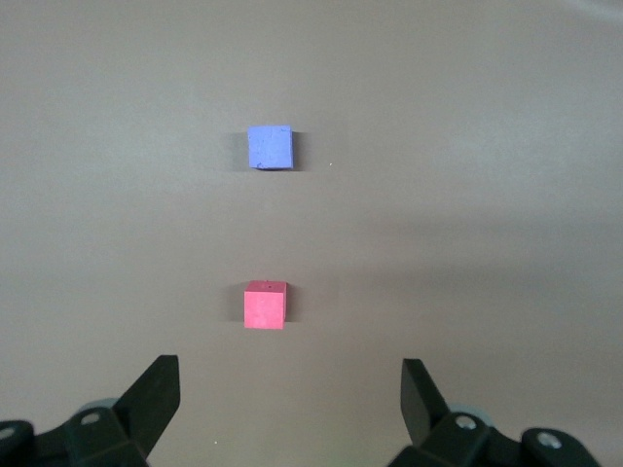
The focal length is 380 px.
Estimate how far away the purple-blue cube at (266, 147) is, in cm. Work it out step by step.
Actual span ≈ 6.1 cm
Opposite edges: (249, 149), (292, 146)
Span in the image = √((292 - 249)² + (149 - 146)²) = 43 px
Distance = focal length × actual span / span in the image = 380 × 6.1 / 43 = 53.9 cm
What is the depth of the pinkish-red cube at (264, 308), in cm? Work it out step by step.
Actual span ≈ 7.4 cm
Opposite edges: (264, 328), (266, 282)
Span in the image = √((266 - 264)² + (328 - 282)²) = 46 px
Distance = focal length × actual span / span in the image = 380 × 7.4 / 46 = 61.1 cm
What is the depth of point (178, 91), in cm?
58.3
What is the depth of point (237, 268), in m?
0.627
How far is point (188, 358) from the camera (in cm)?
65.1
